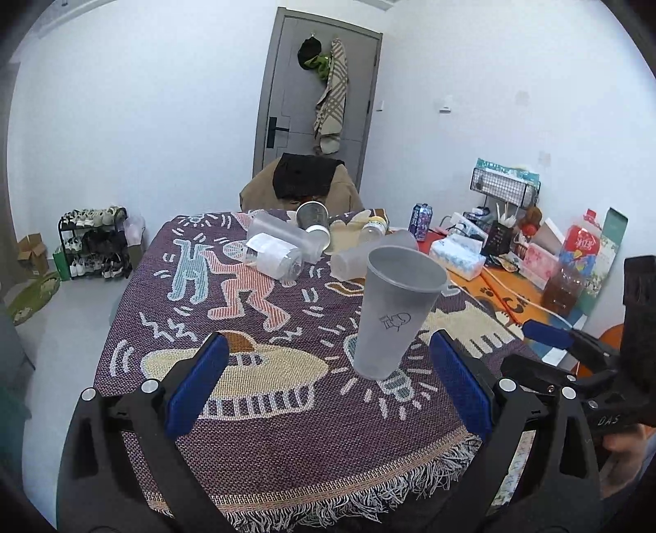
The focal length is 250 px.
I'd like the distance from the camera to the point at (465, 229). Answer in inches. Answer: Depth: 34 inches.
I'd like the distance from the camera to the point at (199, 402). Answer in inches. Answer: Depth: 3 inches.
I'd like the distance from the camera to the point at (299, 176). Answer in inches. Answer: Depth: 45 inches.
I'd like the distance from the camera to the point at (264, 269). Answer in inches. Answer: Depth: 18 inches.
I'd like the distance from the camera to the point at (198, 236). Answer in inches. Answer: Depth: 22 inches.
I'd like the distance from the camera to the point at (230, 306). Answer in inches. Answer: Depth: 15 inches.
